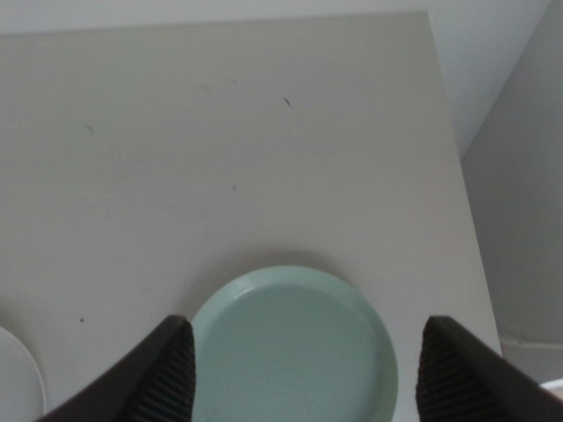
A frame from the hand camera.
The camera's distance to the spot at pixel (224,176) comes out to 54.7 centimetres.
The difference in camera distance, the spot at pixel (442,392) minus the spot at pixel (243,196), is -43.3 centimetres.
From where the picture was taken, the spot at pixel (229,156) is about 55.5 centimetres away.
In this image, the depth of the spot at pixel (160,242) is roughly 52.0 centimetres.
